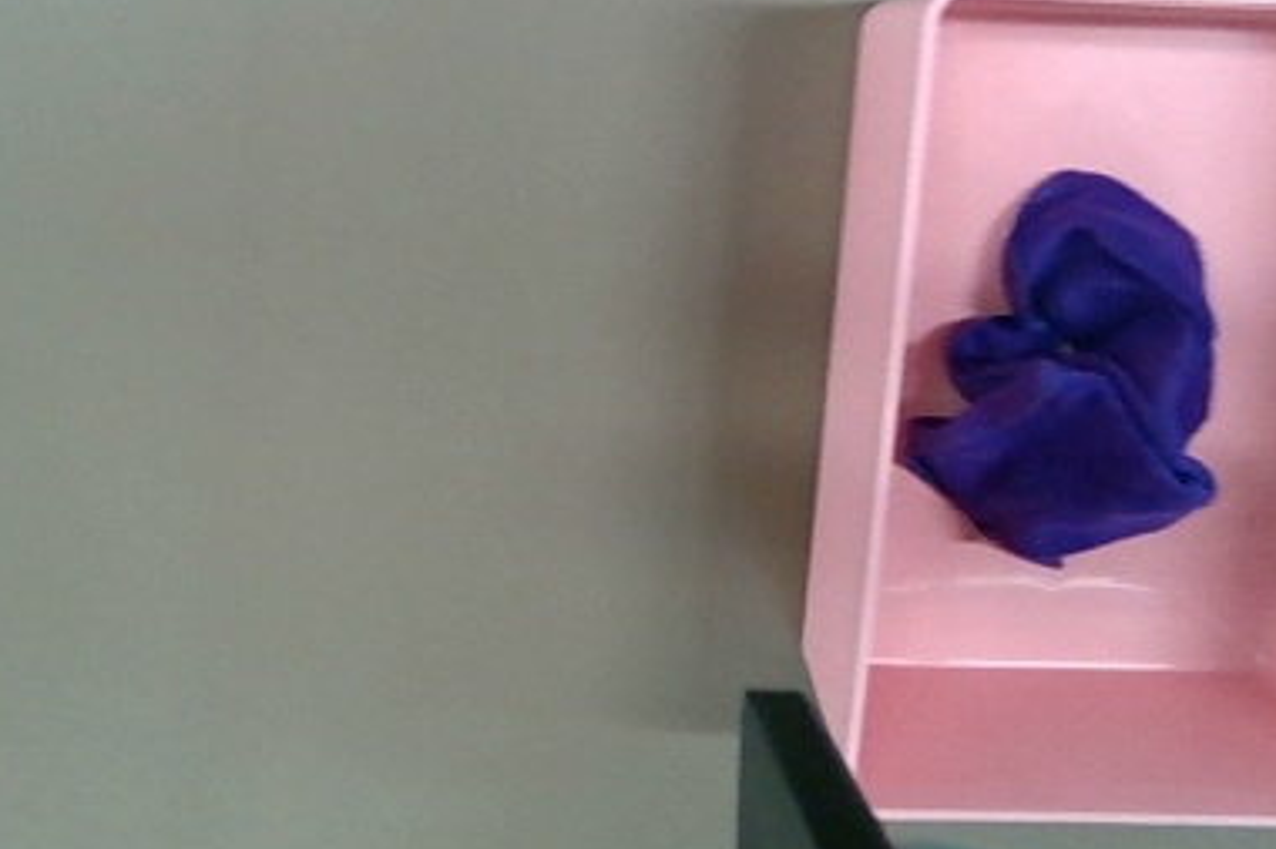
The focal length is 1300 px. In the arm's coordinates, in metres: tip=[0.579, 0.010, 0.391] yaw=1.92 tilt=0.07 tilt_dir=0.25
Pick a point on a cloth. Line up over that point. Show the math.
Cloth: at (1089, 384)
Spot straight below the gripper: (429, 216)
Error right in the picture ≈ 0.258 m
Error up in the picture ≈ -0.061 m
Picture right, in the arm's axes = (cos(yaw), sin(yaw)) = (cos(1.92), sin(1.92)) = (-0.342, 0.940)
Picture up, in the arm's axes = (-sin(yaw), cos(yaw)) = (-0.940, -0.342)
Move = error right · picture right + error up · picture up = 0.258 · (-0.342, 0.940) + (-0.061) · (-0.940, -0.342) = (-0.031, 0.263) m
Goal = tip + move = (0.579, 0.010) + (-0.031, 0.263) = (0.548, 0.273) m
Length of the move = √((-0.031)² + 0.263²) = 0.265 m
Already lined up (within 0.02 m)? 0.265 ≥ 0.02, so no
